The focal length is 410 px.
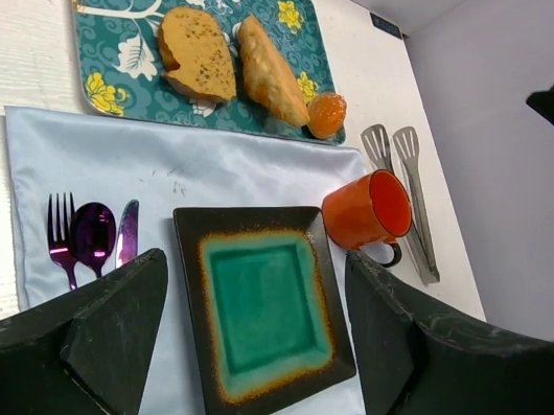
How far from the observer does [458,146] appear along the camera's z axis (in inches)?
34.45

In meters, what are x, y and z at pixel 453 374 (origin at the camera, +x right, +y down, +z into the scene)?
(0.027, 0.026, 0.063)

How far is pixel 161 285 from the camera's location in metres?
0.141

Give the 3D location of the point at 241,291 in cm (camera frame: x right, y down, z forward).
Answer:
(-3.6, 8.7, 42.5)

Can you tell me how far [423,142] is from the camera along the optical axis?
32.33 inches

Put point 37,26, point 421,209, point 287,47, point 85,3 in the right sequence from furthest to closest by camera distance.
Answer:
point 421,209, point 287,47, point 85,3, point 37,26

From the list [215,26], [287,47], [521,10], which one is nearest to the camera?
[215,26]

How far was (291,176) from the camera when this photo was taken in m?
0.528

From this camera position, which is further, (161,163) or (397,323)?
(161,163)

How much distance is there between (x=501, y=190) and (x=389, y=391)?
0.836 m

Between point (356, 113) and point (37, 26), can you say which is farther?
point (356, 113)

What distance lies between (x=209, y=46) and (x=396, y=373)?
44.8 centimetres

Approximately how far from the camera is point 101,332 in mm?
90

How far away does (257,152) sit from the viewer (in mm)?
495

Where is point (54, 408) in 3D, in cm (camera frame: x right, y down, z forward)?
(-3.9, 3.6, 7.1)

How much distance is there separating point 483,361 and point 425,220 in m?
0.722

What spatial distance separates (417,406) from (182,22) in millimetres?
463

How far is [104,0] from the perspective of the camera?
421mm

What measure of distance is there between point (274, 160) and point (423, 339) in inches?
17.62

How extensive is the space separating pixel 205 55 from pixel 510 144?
25.07 inches

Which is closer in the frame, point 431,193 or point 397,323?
point 397,323

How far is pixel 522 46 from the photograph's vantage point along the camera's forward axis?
786mm

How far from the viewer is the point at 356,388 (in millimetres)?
499
